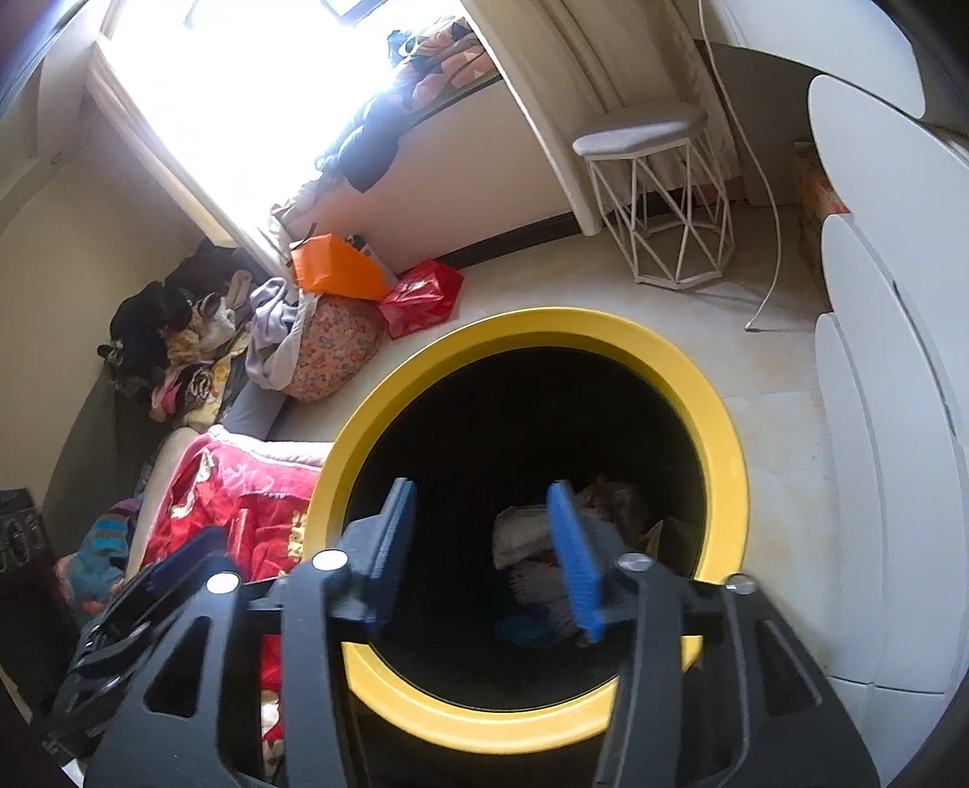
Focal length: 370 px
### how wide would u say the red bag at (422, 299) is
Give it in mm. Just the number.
369

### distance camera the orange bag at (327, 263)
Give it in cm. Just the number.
133.4

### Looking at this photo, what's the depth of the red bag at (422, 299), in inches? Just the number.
55.0

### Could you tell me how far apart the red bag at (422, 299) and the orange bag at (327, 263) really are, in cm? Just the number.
42.2

